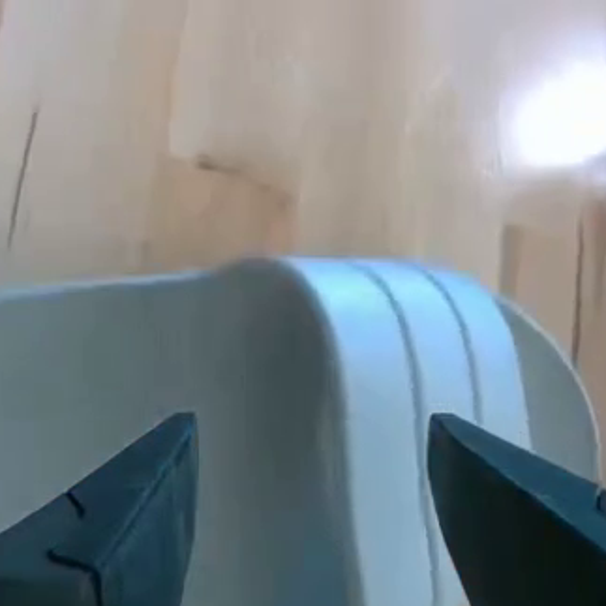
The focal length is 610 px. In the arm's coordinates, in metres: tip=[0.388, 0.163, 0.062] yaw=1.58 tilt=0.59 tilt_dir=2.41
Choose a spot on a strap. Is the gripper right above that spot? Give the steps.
Strap: pixel (394, 376)
Where the gripper would land: (253, 425)
Gap right in the picture ≈ 0.022 m
Gap up in the picture ≈ 0.012 m
Picture right, in the arm's axes = (cos(yaw), sin(yaw)) = (cos(1.58), sin(1.58)) = (-0.009, 1.000)
Picture up, in the arm's axes = (-sin(yaw), cos(yaw)) = (-1.000, -0.009)
Move = gap right × picture right + gap up × picture up = 0.022 × (-0.009, 1.000) + 0.012 × (-1.000, -0.009) = (-0.012, 0.022) m
Goal = tip + move = (0.388, 0.163) + (-0.012, 0.022) = (0.376, 0.185) m
Length of the move = √((-0.012)² + 0.022²) = 0.025 m
Lined up (within 0.02 m)? 0.025 ≥ 0.02, so no
